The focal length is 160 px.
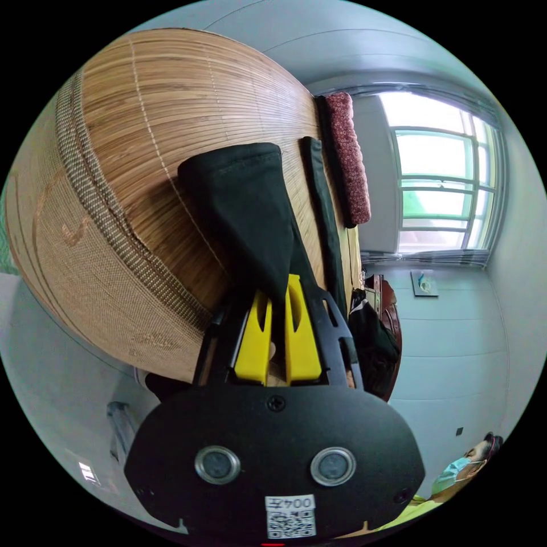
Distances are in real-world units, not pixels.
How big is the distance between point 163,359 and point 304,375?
5.09 inches

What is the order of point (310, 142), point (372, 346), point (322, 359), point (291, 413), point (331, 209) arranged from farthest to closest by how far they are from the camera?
point (372, 346) → point (331, 209) → point (310, 142) → point (322, 359) → point (291, 413)

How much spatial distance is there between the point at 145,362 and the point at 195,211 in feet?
0.51

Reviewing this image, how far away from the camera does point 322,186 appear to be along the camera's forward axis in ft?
1.06

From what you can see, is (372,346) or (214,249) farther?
(372,346)

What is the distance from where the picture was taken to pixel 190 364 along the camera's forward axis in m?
0.12

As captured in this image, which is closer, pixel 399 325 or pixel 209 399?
pixel 209 399

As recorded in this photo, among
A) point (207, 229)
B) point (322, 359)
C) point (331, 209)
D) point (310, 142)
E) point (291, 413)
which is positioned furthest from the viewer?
point (331, 209)

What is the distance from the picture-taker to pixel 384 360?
0.92m

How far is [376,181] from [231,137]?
244.5 cm

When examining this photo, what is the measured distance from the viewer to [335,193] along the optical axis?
1.859 feet

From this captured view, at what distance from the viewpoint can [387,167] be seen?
1.48 meters

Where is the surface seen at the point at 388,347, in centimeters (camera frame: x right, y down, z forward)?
(86.4, 52.7, 97.6)

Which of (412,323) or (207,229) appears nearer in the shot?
(207,229)

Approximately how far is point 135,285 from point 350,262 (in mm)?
1016

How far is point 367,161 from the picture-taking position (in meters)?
1.55

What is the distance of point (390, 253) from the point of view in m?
2.43

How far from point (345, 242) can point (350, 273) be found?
278 millimetres

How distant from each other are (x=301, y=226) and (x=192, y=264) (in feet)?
0.70

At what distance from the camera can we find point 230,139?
106 millimetres

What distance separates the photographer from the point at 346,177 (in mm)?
540

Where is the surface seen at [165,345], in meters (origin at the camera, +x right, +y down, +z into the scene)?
(-0.087, 0.053, 0.104)

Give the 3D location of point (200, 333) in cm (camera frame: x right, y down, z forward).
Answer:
(-5.6, 4.2, 11.1)
